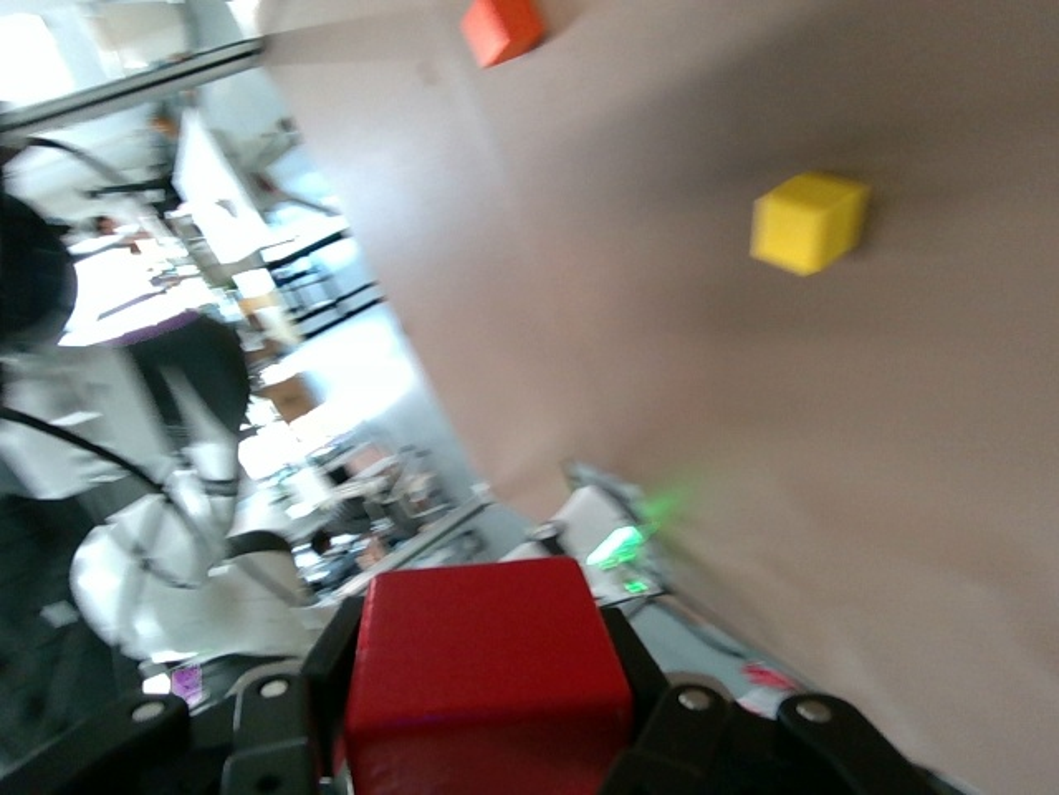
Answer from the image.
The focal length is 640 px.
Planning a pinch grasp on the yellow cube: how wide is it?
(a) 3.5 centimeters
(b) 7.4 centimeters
(b) 7.4 centimeters
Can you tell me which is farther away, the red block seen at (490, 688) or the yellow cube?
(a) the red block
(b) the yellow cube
(b) the yellow cube
